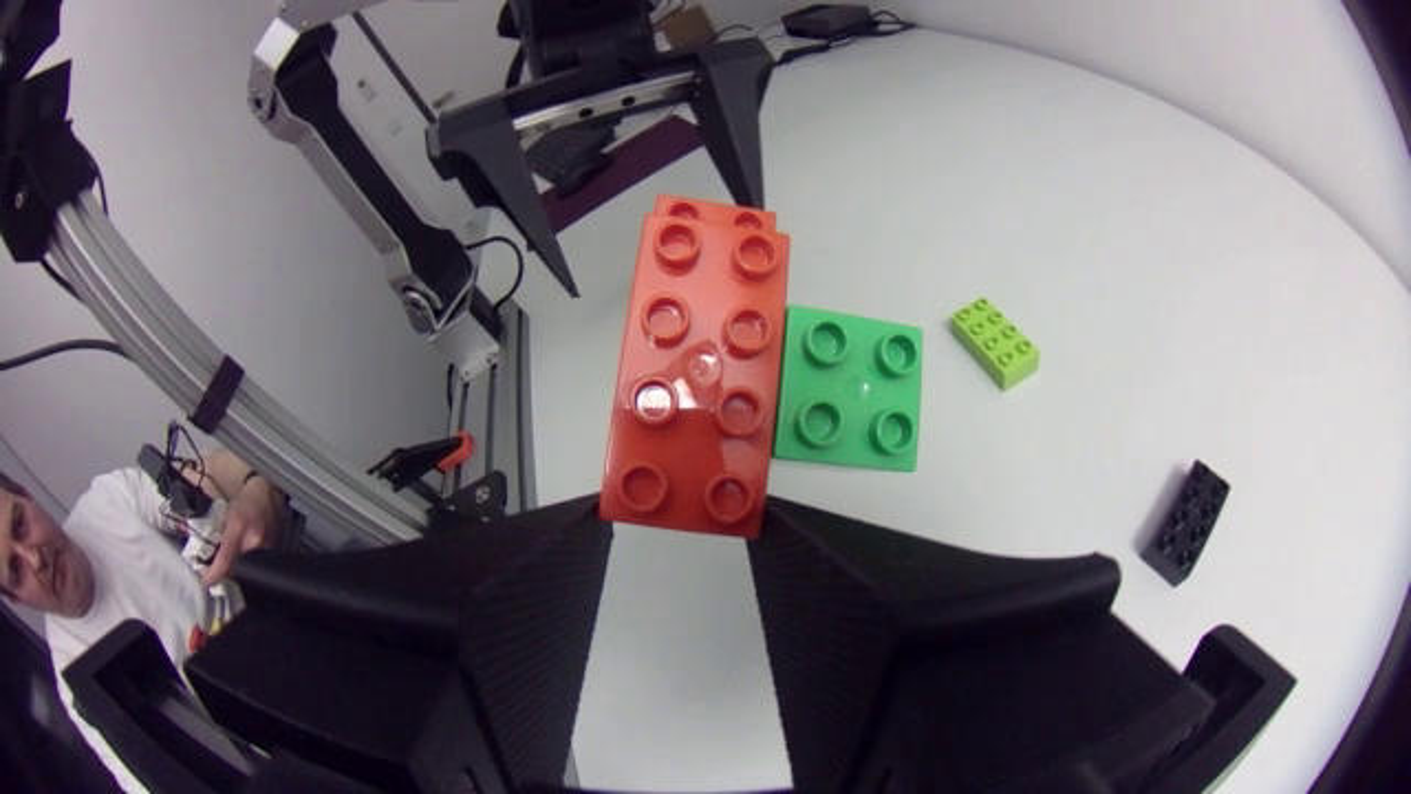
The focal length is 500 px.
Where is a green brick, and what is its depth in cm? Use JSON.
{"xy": [856, 387], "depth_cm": 9.6}
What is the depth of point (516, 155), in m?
0.174
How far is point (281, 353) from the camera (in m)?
1.108
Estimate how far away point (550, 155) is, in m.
1.013
